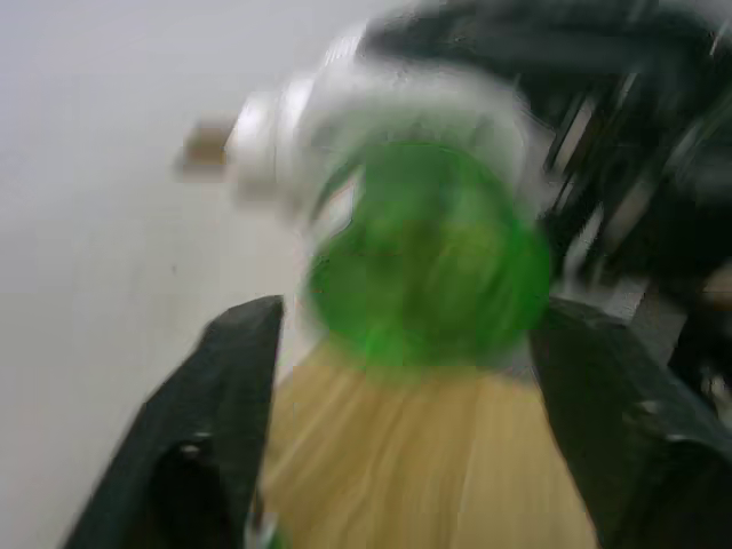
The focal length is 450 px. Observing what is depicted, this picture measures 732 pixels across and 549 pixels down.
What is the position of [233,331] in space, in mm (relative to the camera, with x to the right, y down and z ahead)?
(-23, 10, 78)

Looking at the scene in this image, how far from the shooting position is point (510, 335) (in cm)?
7.8

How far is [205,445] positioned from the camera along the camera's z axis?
0.06m

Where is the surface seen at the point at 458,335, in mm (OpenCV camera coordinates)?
(15, 10, 76)

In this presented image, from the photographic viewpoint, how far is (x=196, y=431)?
6.0 centimetres

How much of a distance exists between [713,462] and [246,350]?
67 mm

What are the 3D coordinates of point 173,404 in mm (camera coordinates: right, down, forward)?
(-27, 18, 64)

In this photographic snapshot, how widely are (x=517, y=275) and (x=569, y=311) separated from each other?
0.040 ft

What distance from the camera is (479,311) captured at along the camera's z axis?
7.5 cm

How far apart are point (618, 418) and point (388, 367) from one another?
0.04 metres

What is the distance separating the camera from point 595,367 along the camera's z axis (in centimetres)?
7.0

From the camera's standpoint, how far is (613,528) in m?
0.07

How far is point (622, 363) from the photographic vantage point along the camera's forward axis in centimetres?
6.7

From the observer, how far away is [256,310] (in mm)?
84

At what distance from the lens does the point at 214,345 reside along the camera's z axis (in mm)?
75
